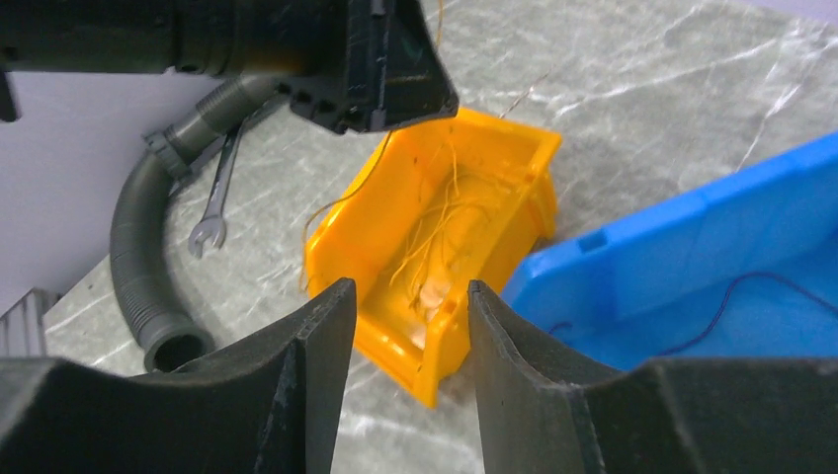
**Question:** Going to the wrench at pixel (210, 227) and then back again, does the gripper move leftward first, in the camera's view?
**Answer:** yes

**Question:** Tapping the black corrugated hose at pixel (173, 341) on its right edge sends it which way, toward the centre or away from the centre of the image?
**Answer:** away from the centre

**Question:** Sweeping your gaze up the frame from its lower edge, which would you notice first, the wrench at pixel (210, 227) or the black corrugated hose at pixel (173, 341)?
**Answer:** the black corrugated hose

